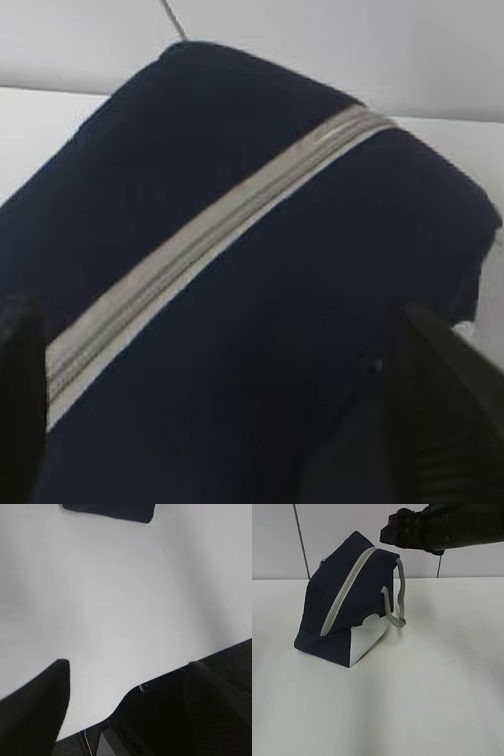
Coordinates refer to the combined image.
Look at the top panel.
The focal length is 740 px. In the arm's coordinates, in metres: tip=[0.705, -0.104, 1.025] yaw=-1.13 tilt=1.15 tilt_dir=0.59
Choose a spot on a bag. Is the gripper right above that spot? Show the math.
Bag: at (229, 363)
Where the gripper would land: (289, 477)
Gap right in the image ~ -0.009 m
Gap up in the image ~ 0.023 m
Image right, in the arm's axes = (cos(yaw), sin(yaw)) = (cos(-1.13), sin(-1.13)) = (0.427, -0.904)
Image up, in the arm's axes = (-sin(yaw), cos(yaw)) = (0.904, 0.427)
Move = gap right * image right + gap up * image up = -0.009 * (0.427, -0.904) + 0.023 * (0.904, 0.427) = (0.017, 0.018) m
New position = tip + move = (0.705, -0.104) + (0.017, 0.018) = (0.722, -0.086) m
Distance to move = sqrt(0.017**2 + 0.018**2) = 0.025 m
Lined up (within 0.02 m)? 0.025 >= 0.02, so no
